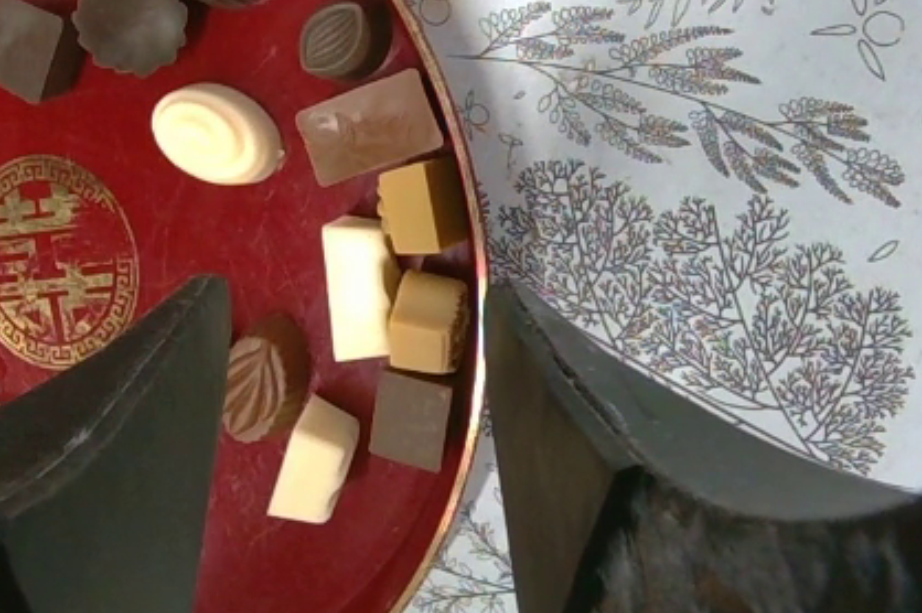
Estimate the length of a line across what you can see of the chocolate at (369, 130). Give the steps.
Actual span ≈ 2.1 cm
Endpoints: (355, 90), (383, 167)
Apparent span = √((383 - 355)² + (167 - 90)²) = 82 px
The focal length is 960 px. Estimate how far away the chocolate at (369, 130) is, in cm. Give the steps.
Distance = focal length · actual span / apparent span = 960 · 2.1 / 82 = 24.6 cm
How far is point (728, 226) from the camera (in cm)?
23.3
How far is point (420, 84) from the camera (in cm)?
23.8
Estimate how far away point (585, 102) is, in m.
0.24
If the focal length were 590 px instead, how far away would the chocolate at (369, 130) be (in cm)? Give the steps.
Distance = focal length · actual span / apparent span = 590 · 2.1 / 82 = 15.1 cm
